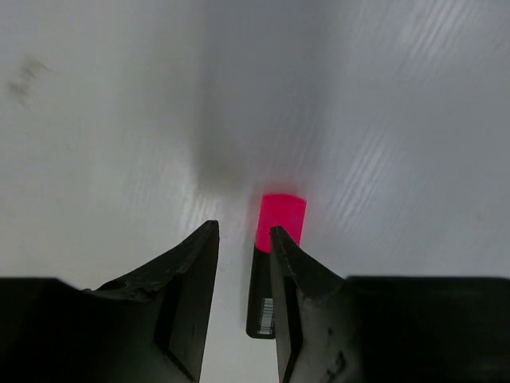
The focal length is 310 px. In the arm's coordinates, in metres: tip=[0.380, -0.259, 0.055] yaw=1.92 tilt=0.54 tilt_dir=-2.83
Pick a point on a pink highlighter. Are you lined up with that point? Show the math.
Pink highlighter: pixel (282, 211)
Spot straight below the gripper: (243, 199)
Gap right in the image ≈ 0.022 m
Gap up in the image ≈ -0.002 m
Image right, in the arm's axes = (cos(yaw), sin(yaw)) = (cos(1.92), sin(1.92)) = (-0.342, 0.940)
Image up, in the arm's axes = (-sin(yaw), cos(yaw)) = (-0.940, -0.342)
Move = gap right × image right + gap up × image up = 0.022 × (-0.342, 0.940) + (-0.002) × (-0.940, -0.342) = (-0.006, 0.021) m
New position = tip + move = (0.380, -0.259) + (-0.006, 0.021) = (0.374, -0.238) m
Distance to move = √((-0.006)² + 0.021²) = 0.022 m
Lined up (within 0.02 m)? 0.022 ≥ 0.02, so no
